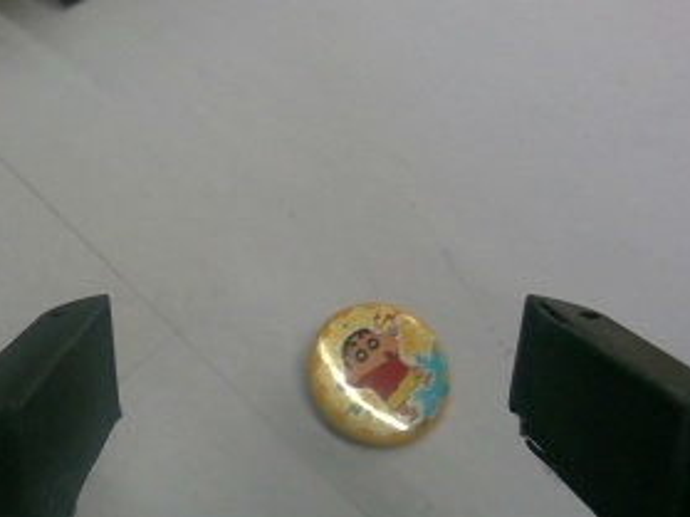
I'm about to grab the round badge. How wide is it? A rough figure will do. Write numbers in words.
four centimetres

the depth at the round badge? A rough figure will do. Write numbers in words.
sixteen centimetres

